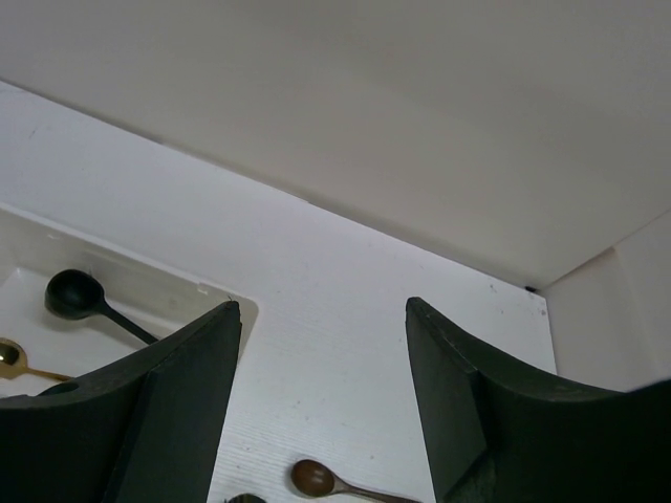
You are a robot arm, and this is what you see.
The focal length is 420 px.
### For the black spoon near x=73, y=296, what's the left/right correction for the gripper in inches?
With respect to the gripper tips, the lateral displacement of the black spoon near x=73, y=296 is 9.6 inches left.

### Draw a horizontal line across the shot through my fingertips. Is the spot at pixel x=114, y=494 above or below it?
In the shot, the spot at pixel x=114, y=494 is below the fingertips.

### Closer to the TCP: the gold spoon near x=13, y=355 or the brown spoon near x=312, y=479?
Of the gold spoon near x=13, y=355 and the brown spoon near x=312, y=479, the one the claw is nearest to is the brown spoon.

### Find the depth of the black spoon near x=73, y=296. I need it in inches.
Judging by eye, the black spoon near x=73, y=296 is 15.4 inches from the camera.

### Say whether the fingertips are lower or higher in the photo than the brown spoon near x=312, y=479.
The fingertips are higher in the photo.

